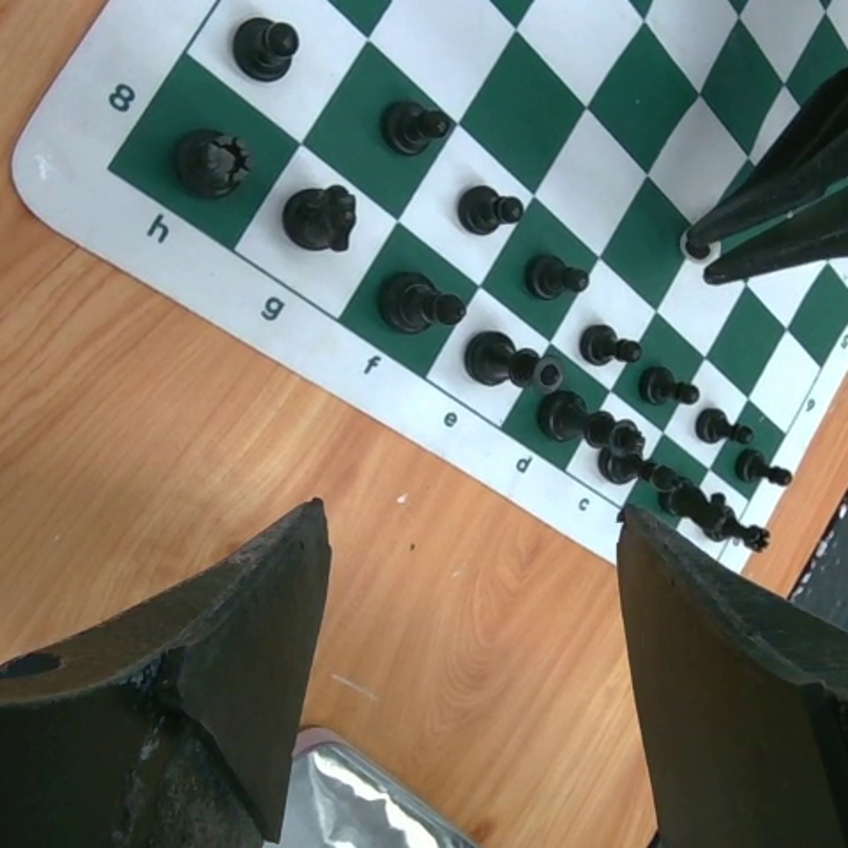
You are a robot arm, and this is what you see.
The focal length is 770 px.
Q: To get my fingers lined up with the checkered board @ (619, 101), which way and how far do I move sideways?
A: Right: 2.0 inches
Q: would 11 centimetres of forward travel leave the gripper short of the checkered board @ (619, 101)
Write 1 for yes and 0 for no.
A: 1
